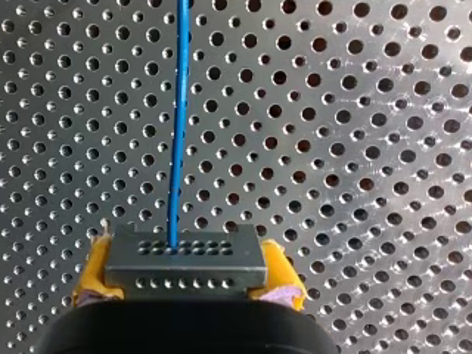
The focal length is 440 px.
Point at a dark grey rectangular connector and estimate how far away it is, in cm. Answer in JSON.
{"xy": [214, 267], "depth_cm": 11.0}
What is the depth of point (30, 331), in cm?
36.4
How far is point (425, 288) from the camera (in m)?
0.288
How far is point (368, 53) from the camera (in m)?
0.257
